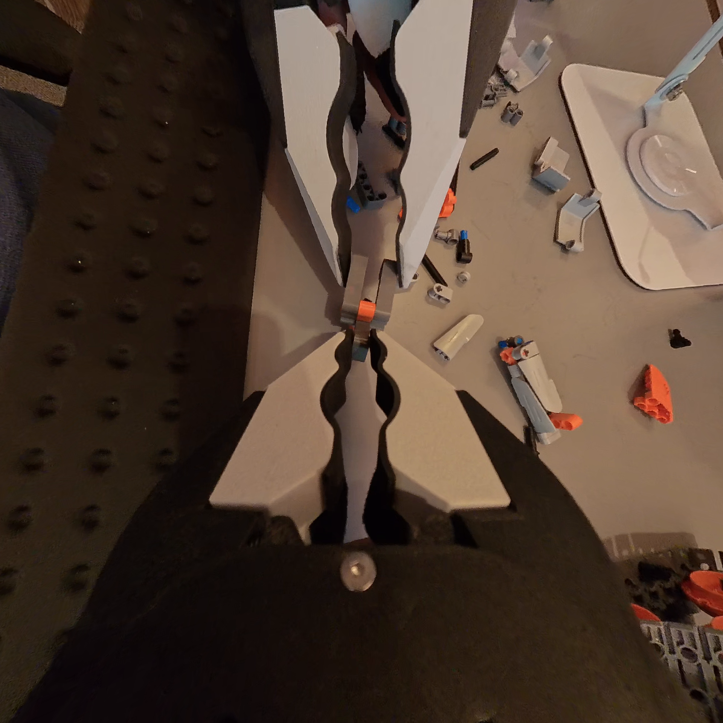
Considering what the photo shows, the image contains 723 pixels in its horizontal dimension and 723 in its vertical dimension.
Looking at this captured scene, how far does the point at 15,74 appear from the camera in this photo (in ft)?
2.333

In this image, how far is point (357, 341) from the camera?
0.144 m

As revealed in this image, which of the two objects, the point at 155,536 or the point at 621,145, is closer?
the point at 155,536

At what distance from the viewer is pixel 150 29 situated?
16.9 centimetres

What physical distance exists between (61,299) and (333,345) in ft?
0.411

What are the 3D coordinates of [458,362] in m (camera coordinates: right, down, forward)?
(0.063, 0.001, 0.199)

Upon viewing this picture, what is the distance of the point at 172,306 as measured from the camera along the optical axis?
0.474 feet

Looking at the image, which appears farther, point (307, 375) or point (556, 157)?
point (556, 157)

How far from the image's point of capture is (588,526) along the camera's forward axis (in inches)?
2.36

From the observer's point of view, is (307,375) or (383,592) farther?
(307,375)

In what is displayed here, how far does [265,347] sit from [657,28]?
1.817 feet

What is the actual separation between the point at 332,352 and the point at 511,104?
0.281m

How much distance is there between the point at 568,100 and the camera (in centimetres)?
27.2

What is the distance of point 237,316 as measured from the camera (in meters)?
0.157

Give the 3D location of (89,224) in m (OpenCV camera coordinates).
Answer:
(-0.128, -0.064, 0.143)

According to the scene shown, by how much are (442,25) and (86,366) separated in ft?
0.613

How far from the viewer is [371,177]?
0.211 meters
